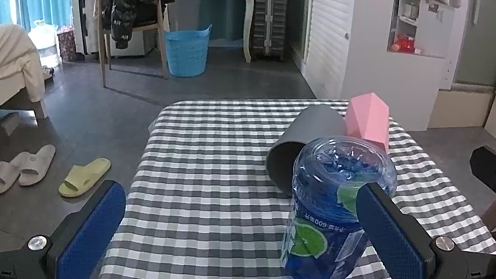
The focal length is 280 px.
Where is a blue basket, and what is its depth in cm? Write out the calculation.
Pixel: (185, 45)
Endpoints: (187, 31), (193, 76)
Apparent size = sqrt((193 - 187)^2 + (76 - 31)^2) = 45 px
Real size ≈ 32.9 cm
Distance = focal length * real size / apparent size = 280 * 32.9 / 45 = 204.7 cm
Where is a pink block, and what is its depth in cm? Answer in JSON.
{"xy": [368, 113], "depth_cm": 33.2}
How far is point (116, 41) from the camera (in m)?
1.525
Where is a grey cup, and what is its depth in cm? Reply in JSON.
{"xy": [314, 121], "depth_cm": 29.4}
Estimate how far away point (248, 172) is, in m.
0.317
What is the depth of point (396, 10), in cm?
109.5
